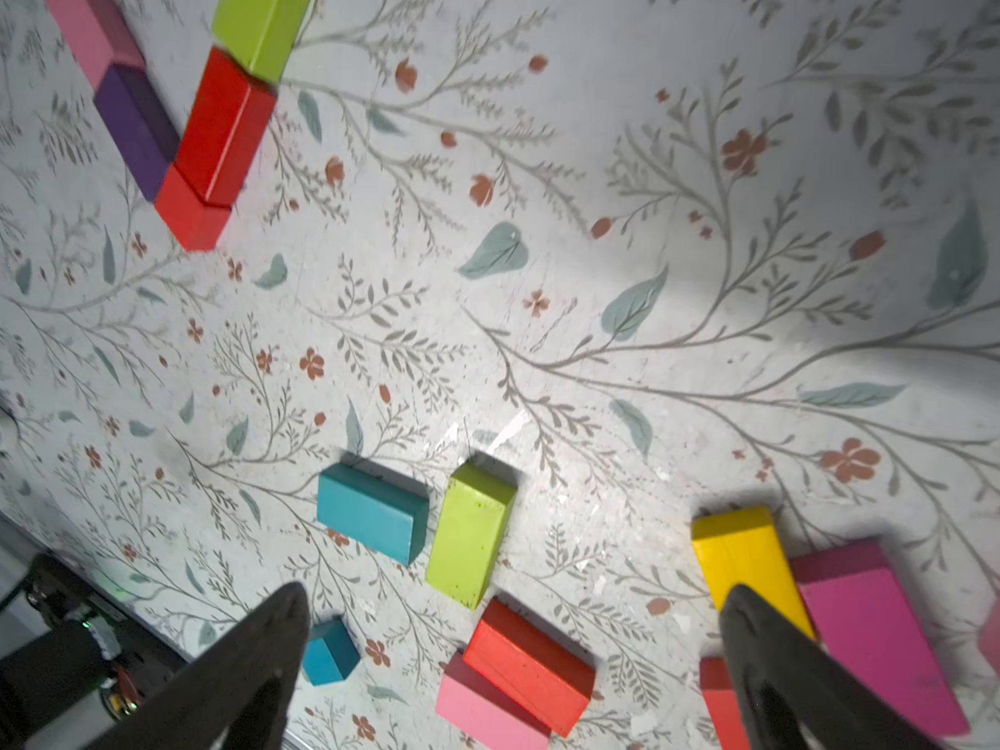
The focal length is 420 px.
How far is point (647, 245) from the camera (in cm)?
15.8
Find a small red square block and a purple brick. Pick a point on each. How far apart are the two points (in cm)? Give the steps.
Small red square block: at (197, 220), depth ≈ 21.8 cm
Purple brick: at (130, 107), depth ≈ 22.0 cm
Gap in the image plane ≈ 6.7 cm
Depth gap = 22.0 - 21.8 = 0.2 cm
Total distance = √(gap in the image plane² + depth gap²) = √(6.7² + 0.2²) = 6.7 cm
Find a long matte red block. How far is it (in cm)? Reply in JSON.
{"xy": [718, 691], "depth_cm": 16.6}
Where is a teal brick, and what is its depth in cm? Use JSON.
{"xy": [372, 511], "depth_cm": 21.5}
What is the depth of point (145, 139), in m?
0.221
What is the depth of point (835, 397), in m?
0.146
